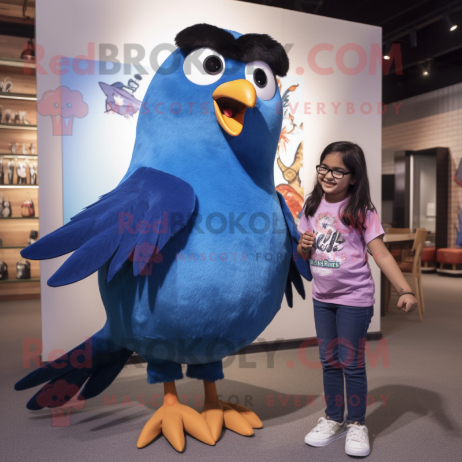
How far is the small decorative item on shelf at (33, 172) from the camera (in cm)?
503.5
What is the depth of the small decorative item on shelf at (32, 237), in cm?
507.8
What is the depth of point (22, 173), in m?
4.980
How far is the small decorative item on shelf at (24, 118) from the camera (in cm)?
501.6
